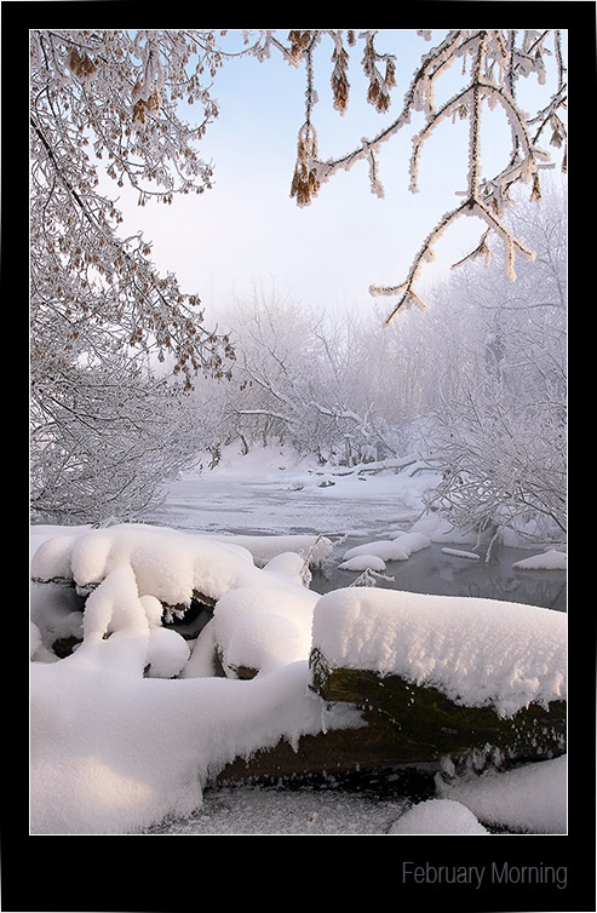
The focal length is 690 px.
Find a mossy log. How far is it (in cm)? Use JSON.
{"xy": [406, 730], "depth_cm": 279.3}
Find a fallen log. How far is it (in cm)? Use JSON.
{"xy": [429, 685], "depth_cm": 271.6}
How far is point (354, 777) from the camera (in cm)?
289.2
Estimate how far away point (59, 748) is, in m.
2.864
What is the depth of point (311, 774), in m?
2.892
